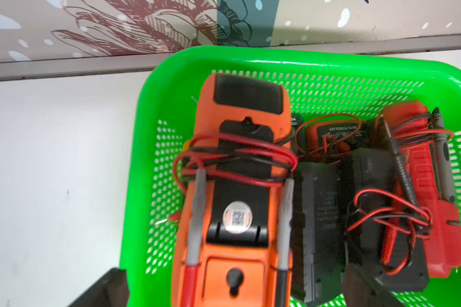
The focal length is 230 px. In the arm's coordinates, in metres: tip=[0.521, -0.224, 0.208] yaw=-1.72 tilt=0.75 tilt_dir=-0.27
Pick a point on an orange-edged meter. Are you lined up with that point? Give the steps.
Orange-edged meter: pixel (232, 263)
Spot straight below the gripper: (226, 253)
Gap right in the picture ~ 0.004 m
Gap up in the picture ~ -0.005 m
Picture right, in the arm's axes = (cos(yaw), sin(yaw)) = (cos(-1.72), sin(-1.72)) = (-0.149, -0.989)
Picture up, in the arm's axes = (-sin(yaw), cos(yaw)) = (0.989, -0.149)
Move = gap right * picture right + gap up * picture up = 0.004 * (-0.149, -0.989) + (-0.005) * (0.989, -0.149) = (-0.006, -0.003) m
New position = tip + move = (0.521, -0.224) + (-0.006, -0.003) = (0.515, -0.227) m
Distance to move = sqrt((-0.006)**2 + (-0.003)**2) = 0.007 m
Lined up (within 0.02 m)? 0.007 < 0.02, so yes
